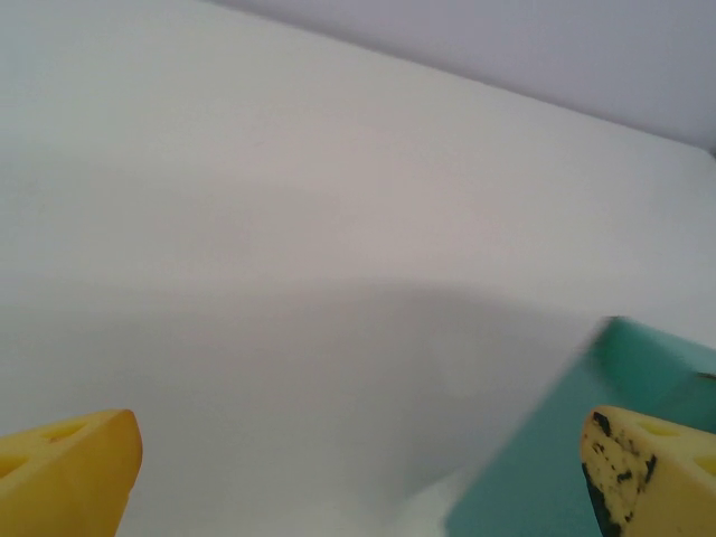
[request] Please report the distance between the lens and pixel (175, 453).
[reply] 6.8 inches.
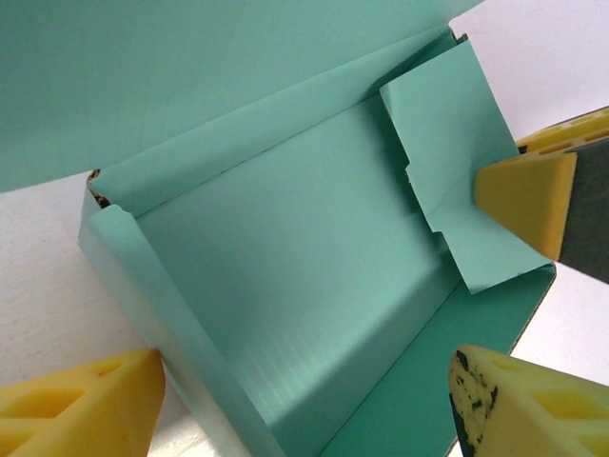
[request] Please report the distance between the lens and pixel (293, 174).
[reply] 5.6 inches.
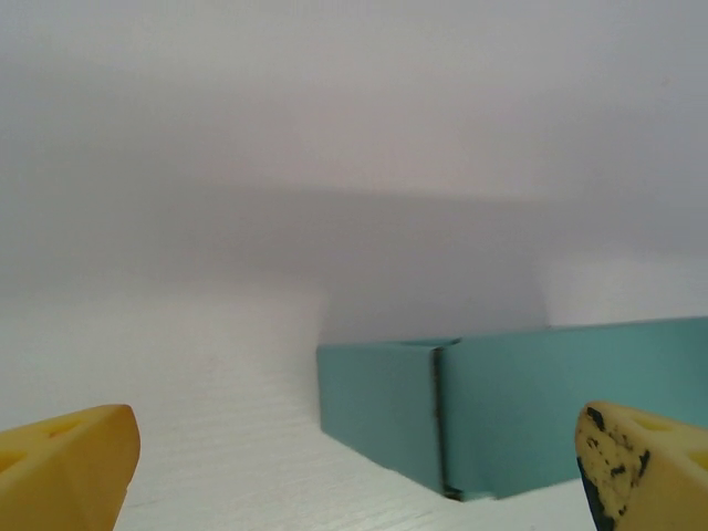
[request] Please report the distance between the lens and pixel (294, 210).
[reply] 8.4 inches.
